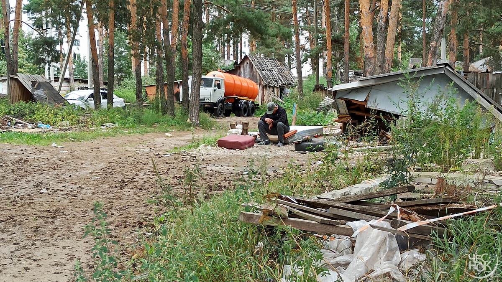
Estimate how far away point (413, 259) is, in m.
3.529
